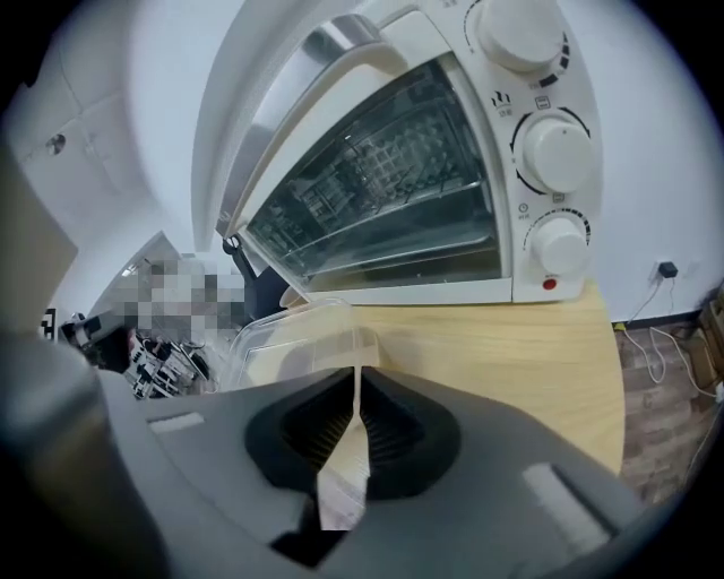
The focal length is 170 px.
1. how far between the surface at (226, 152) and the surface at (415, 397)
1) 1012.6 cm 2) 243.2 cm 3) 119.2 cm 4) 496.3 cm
3
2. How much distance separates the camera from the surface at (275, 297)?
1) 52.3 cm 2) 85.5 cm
2
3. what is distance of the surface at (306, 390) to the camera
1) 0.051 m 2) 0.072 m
2
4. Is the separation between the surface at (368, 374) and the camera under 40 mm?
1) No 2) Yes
1
